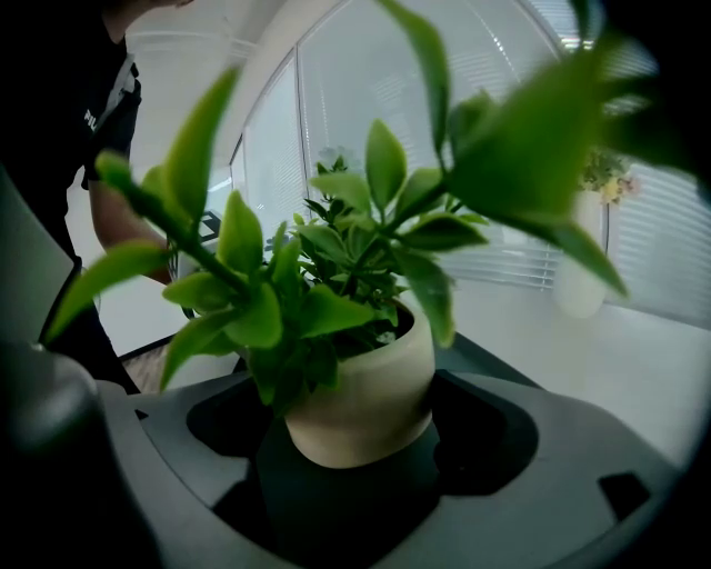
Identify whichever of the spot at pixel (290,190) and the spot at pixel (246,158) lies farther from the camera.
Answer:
The spot at pixel (246,158).
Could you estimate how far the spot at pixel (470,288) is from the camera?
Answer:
About 0.399 meters.
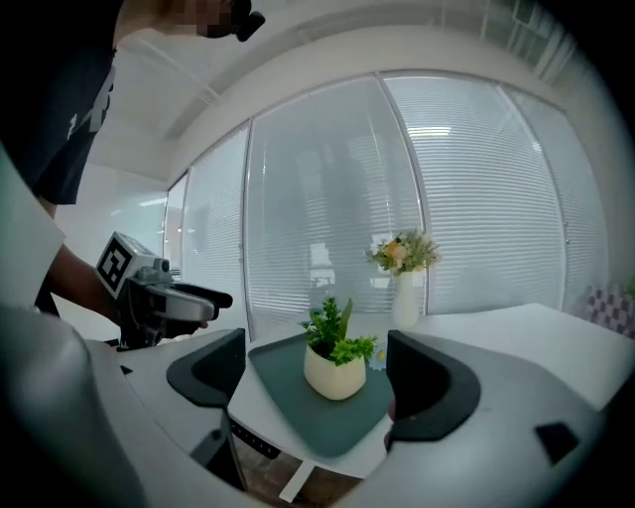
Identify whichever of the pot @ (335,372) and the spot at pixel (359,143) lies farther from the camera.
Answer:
The spot at pixel (359,143).
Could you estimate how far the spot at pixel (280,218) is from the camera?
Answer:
About 0.879 meters.
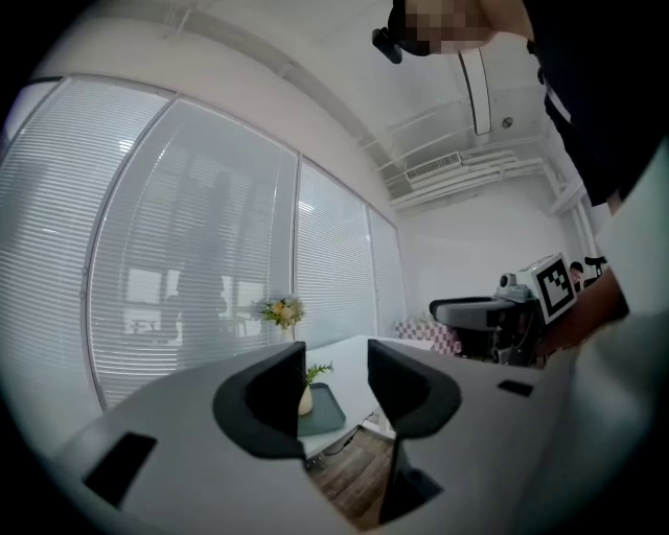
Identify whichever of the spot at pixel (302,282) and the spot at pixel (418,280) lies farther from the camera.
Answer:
The spot at pixel (418,280).
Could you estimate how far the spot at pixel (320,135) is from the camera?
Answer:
About 1.505 meters.
